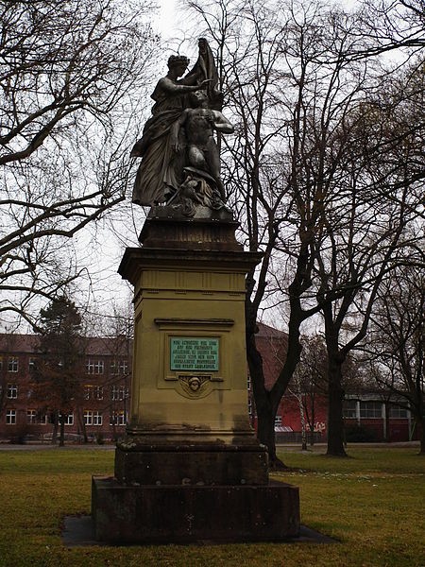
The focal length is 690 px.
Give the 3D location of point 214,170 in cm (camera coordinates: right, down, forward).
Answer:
(3, -160, 977)

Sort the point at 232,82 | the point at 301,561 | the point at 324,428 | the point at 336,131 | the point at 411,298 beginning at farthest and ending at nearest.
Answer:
the point at 324,428, the point at 411,298, the point at 232,82, the point at 336,131, the point at 301,561

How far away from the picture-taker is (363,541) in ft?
26.3

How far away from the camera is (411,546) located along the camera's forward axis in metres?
7.90

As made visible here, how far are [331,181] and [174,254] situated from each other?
2594mm

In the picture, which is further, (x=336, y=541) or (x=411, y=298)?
(x=411, y=298)

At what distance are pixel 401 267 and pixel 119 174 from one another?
13.1 m

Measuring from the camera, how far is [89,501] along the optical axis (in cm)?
1172

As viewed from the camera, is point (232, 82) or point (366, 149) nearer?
point (366, 149)

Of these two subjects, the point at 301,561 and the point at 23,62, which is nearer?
the point at 301,561

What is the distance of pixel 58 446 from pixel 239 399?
42.4 metres

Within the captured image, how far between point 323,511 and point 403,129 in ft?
22.6

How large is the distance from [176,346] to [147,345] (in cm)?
36

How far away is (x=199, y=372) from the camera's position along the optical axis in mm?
8594

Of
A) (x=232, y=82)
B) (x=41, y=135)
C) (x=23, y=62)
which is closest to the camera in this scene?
(x=23, y=62)

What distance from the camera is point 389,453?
3822cm

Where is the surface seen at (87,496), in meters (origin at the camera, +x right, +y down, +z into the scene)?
(-2.28, 3.88, 12.53)

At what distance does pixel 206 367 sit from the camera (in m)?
8.61

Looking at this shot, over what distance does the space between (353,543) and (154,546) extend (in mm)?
2305

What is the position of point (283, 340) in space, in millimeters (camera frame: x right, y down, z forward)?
(5228, 4189, 50469)

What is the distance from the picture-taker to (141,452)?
803cm

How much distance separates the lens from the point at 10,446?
49281mm

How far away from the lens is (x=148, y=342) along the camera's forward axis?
337 inches
